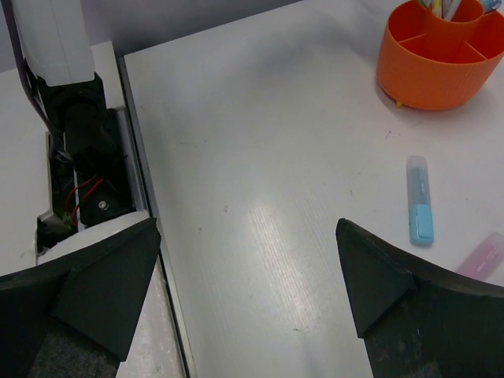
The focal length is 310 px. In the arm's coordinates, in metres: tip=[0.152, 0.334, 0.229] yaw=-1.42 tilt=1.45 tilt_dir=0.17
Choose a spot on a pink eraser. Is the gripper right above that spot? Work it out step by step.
Pink eraser: at (483, 260)
Going straight down, the gripper lands at: (274, 313)
Gap right in the picture ≈ 0.226 m
Gap up in the picture ≈ 0.050 m
Picture right, in the arm's axes = (cos(yaw), sin(yaw)) = (cos(-1.42), sin(-1.42)) = (0.150, -0.989)
Picture up, in the arm's axes = (-sin(yaw), cos(yaw)) = (0.989, 0.150)
Move = gap right × picture right + gap up × picture up = 0.226 × (0.150, -0.989) + 0.050 × (0.989, 0.150) = (0.083, -0.216) m
New position = tip + move = (0.152, 0.334) + (0.083, -0.216) = (0.235, 0.118) m
Length of the move = √(0.083² + (-0.216)²) = 0.231 m
Lined up (within 0.02 m)? 0.231 ≥ 0.02, so no
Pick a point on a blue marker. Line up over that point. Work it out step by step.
Blue marker: at (419, 196)
Going straight down, the gripper lands at: (274, 313)
Gap right in the picture ≈ 0.177 m
Gap up in the picture ≈ 0.127 m
Picture right, in the arm's axes = (cos(yaw), sin(yaw)) = (cos(-1.42), sin(-1.42)) = (0.150, -0.989)
Picture up, in the arm's axes = (-sin(yaw), cos(yaw)) = (0.989, 0.150)
Move = gap right × picture right + gap up × picture up = 0.177 × (0.150, -0.989) + 0.127 × (0.989, 0.150) = (0.152, -0.156) m
New position = tip + move = (0.152, 0.334) + (0.152, -0.156) = (0.304, 0.178) m
Length of the move = √(0.152² + (-0.156)²) = 0.218 m
Lined up already (within 0.02 m)? 0.218 ≥ 0.02, so no
